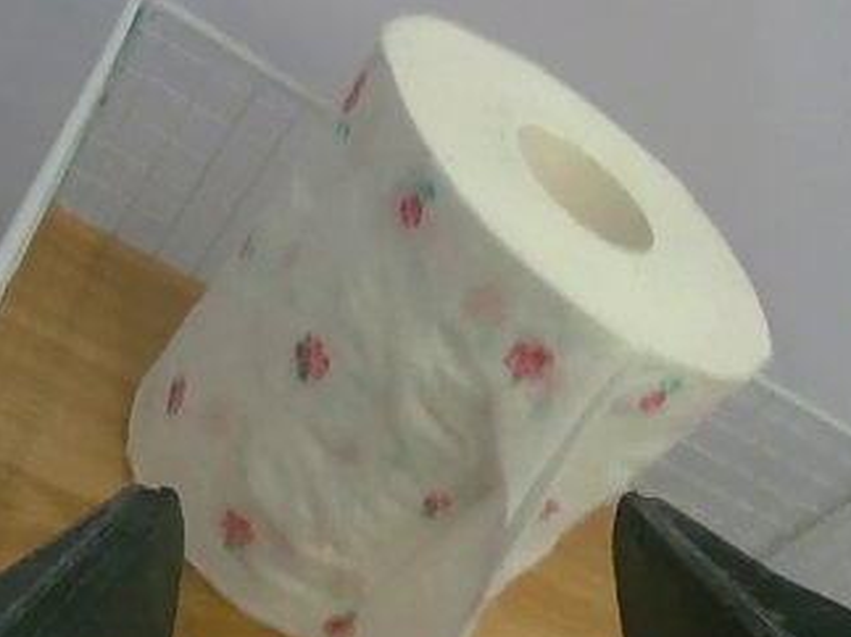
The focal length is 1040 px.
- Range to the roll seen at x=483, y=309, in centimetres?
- About 18.6 cm.
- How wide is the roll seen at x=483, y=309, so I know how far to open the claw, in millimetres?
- Around 95 mm, I'd say.
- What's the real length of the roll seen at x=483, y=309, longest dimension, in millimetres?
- Around 148 mm, longest side.
